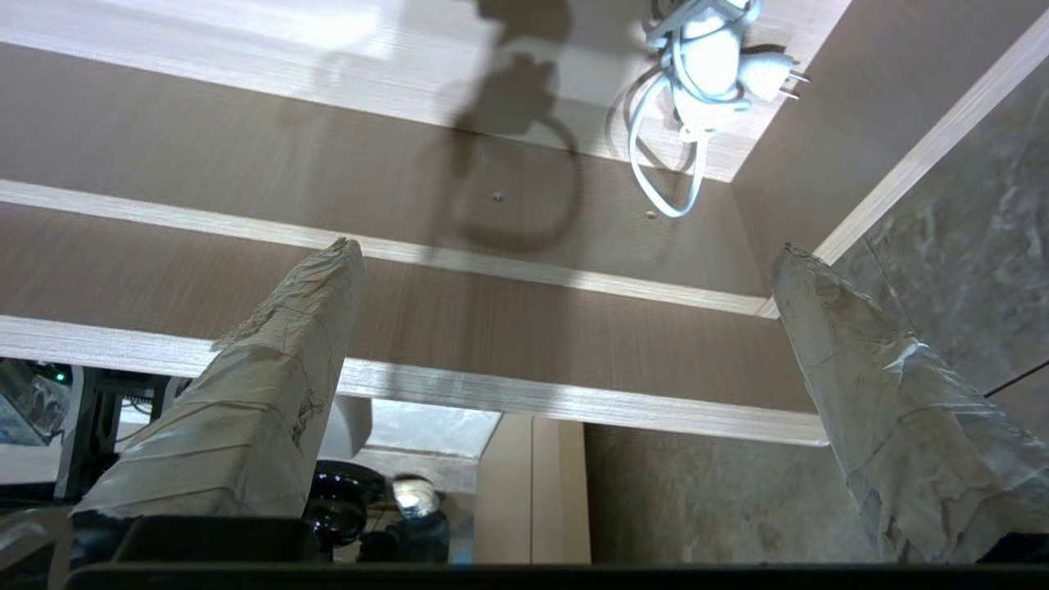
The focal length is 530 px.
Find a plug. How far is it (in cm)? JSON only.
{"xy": [766, 72], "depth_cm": 31.6}
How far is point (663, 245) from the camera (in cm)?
36.9
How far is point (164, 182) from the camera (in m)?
0.311
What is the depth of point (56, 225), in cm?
28.8
